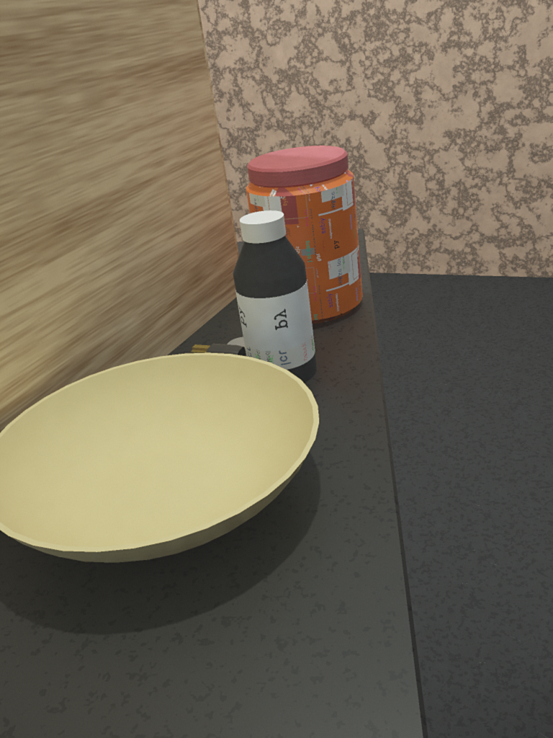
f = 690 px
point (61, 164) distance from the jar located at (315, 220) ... 20cm
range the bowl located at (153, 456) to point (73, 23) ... 28cm
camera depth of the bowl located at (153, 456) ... 44cm
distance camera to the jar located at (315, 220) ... 54cm
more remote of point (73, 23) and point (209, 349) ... point (209, 349)
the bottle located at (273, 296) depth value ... 47cm
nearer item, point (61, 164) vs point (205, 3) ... point (61, 164)
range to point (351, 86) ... 263cm
